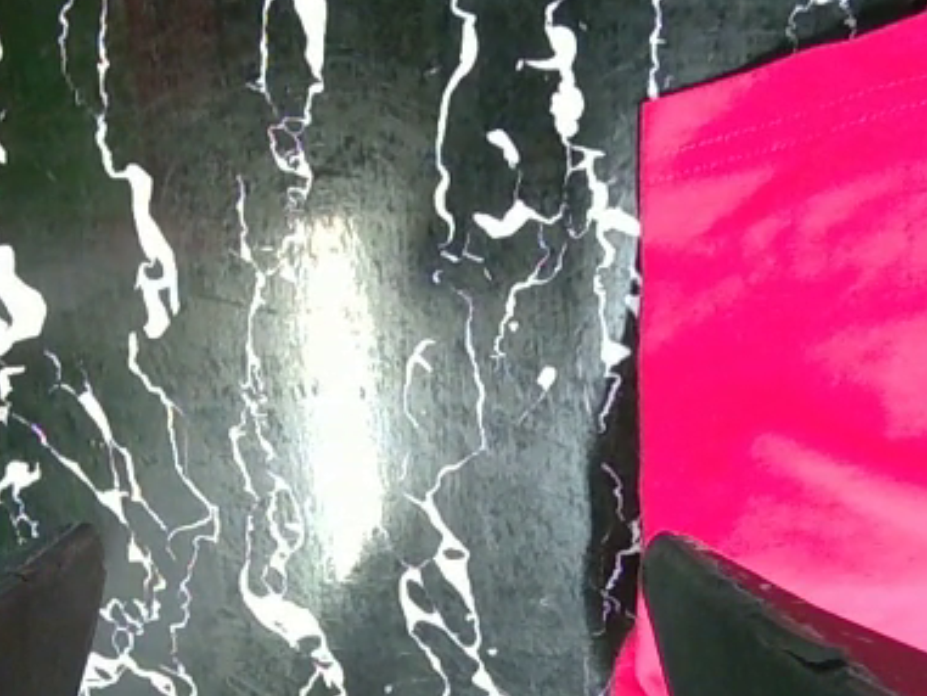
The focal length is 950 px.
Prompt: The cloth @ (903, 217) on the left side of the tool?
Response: no

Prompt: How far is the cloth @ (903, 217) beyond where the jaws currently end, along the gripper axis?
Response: 0.106 meters

